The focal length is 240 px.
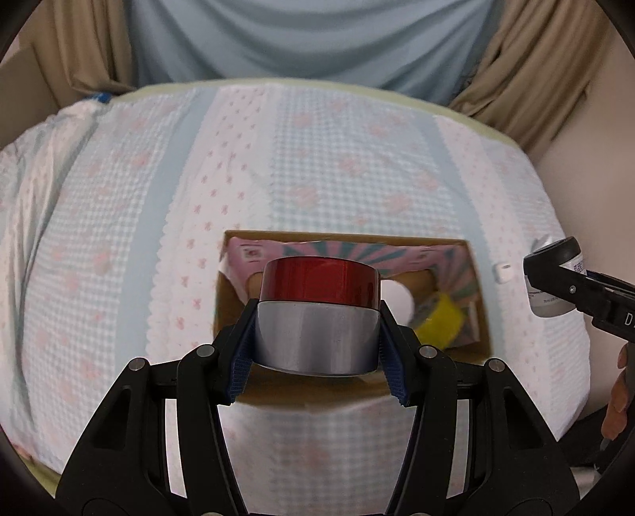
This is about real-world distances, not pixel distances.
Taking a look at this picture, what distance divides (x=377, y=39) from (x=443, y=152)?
48.2 centimetres

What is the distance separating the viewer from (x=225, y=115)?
42.0 centimetres

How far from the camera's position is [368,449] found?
217mm

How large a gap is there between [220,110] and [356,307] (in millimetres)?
505

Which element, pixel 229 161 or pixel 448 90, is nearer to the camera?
pixel 229 161

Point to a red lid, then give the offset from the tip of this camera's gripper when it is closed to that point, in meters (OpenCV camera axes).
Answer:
[320,282], offset (0.002, -0.022, -0.048)

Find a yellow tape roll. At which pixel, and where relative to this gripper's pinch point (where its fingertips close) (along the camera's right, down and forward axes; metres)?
[441, 322], offset (0.139, 0.051, 0.106)

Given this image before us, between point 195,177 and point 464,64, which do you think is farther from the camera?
point 464,64

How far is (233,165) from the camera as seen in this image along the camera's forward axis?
1.202 feet

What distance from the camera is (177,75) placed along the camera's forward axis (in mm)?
623

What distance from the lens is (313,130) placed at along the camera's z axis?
1.416ft

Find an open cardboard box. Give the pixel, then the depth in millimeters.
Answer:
(230, 301), 210 millimeters

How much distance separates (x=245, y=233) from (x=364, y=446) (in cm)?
29.0

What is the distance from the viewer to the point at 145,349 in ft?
0.753

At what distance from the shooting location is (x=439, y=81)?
695 mm

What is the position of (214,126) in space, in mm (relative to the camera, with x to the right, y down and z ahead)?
(-197, -228, 401)

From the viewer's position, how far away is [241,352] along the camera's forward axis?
0.078 m

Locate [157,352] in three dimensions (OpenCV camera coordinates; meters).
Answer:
(-0.198, 0.134, 0.233)

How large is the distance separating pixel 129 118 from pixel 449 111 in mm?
887
